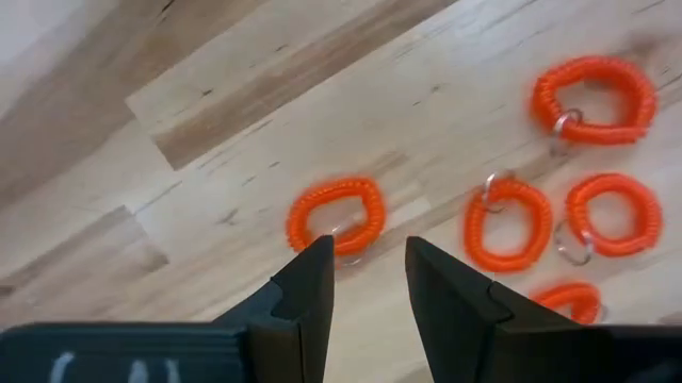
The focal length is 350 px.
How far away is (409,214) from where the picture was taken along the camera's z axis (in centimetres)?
19.5

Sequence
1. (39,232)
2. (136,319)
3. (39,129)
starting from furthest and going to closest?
(136,319)
(39,232)
(39,129)

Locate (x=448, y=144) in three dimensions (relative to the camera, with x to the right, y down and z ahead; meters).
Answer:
(0.055, -0.027, 0.181)

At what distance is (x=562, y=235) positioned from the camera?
0.19m

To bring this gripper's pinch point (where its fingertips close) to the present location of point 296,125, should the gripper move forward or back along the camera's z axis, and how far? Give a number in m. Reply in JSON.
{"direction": "forward", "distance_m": 0.071}

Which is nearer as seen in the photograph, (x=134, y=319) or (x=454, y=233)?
(x=454, y=233)

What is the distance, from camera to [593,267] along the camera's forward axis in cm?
20.3

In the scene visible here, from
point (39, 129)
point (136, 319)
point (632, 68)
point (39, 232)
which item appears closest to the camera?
point (632, 68)

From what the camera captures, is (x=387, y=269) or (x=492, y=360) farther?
(x=387, y=269)

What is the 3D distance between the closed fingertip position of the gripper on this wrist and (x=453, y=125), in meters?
0.10

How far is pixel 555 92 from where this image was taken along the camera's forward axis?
6.67 inches

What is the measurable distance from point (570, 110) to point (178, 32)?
0.20m

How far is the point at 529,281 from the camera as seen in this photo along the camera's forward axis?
0.21m

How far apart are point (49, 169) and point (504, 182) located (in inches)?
9.95

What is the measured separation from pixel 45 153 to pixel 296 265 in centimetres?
19.2

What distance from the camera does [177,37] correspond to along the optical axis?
168 millimetres

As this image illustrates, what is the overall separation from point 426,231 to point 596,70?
11.4 cm

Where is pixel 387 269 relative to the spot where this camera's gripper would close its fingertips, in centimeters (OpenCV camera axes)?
(1.6, 2.6, 9.8)

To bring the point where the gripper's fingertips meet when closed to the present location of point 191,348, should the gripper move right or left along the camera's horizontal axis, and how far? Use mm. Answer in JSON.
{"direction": "left", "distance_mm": 26}

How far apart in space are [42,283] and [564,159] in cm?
32.1

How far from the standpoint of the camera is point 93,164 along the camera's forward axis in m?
0.19

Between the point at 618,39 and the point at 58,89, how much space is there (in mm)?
281

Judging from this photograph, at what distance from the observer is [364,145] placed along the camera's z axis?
18.3 centimetres

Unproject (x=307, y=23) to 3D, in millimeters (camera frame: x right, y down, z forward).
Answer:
(-17, -82, 165)

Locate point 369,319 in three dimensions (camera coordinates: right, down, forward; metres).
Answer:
(0.016, 0.080, 0.220)

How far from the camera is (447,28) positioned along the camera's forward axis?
0.535 feet
